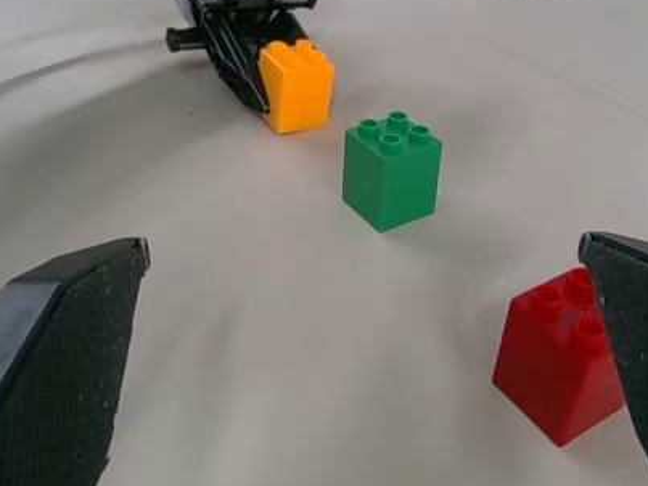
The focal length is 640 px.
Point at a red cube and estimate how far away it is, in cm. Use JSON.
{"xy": [565, 361], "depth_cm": 19.0}
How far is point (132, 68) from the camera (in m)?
0.46
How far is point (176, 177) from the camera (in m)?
0.35
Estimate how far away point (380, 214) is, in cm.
30.2
